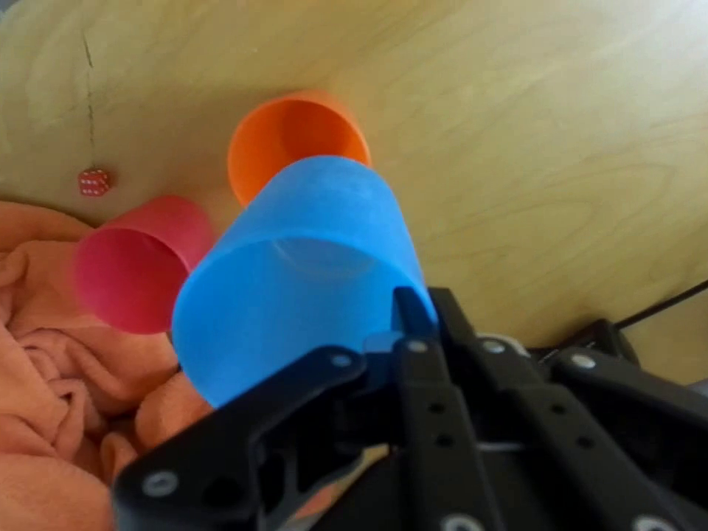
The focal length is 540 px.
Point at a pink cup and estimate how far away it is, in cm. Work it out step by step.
Pixel: (137, 257)
Endpoints: (105, 322), (170, 195)
Apparent size = sqrt((170 - 105)**2 + (322 - 195)**2) = 143 px
Actual size ~ 9.7 cm
Distance = focal length * actual size / apparent size = 540 * 9.7 / 143 = 36.6 cm
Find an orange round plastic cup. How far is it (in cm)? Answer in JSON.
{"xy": [301, 126], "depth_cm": 35.4}
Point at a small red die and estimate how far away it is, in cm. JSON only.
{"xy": [94, 185], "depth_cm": 37.8}
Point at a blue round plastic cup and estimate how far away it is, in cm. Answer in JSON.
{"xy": [287, 288], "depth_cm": 21.5}
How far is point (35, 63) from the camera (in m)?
0.357
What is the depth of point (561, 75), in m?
0.335
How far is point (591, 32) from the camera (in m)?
0.321
